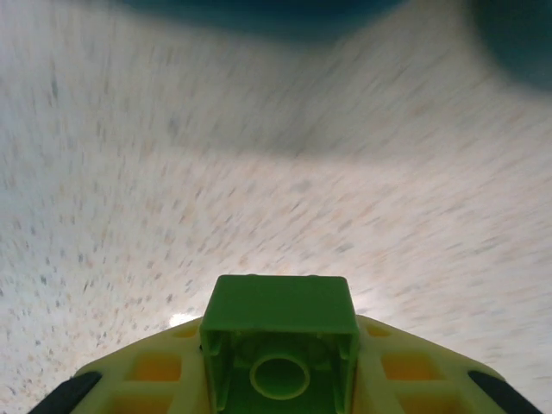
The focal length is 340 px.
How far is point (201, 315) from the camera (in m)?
0.187
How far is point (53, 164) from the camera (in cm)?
17.7
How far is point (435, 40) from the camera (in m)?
0.156
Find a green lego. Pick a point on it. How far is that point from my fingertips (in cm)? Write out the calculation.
Where the fingertips would meet: at (282, 335), depth ≈ 9.3 cm
Green lego: at (279, 334), depth ≈ 7.2 cm
Ahead = object depth − fingertip depth = 7.2 − 9.3 = -2.1 cm
Right of the fingertips ≈ -0.1 cm
Down from the fingertips ≈ -0.8 cm
Distance = √(ahead² + right² + down²) = √((-2.1)² + (-0.1)² + (-0.8)²) = 2.2 cm
